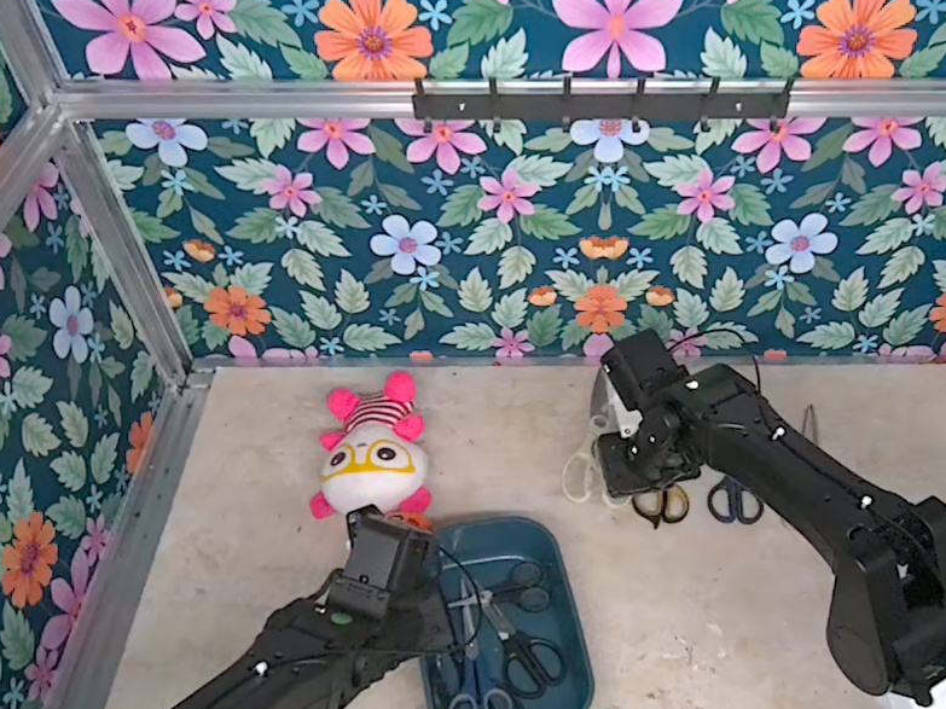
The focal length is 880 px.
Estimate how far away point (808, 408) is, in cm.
117.2
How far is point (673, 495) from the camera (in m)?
1.083
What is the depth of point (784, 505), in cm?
68.8
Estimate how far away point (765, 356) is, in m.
1.267
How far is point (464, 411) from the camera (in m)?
1.182
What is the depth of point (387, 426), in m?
1.085
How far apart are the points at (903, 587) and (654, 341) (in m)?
0.319
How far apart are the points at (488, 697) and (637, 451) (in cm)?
29.2
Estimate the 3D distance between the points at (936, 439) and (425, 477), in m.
0.659
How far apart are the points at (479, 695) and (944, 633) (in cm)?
45.8
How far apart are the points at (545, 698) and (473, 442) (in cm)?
36.4
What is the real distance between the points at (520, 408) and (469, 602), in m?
0.308
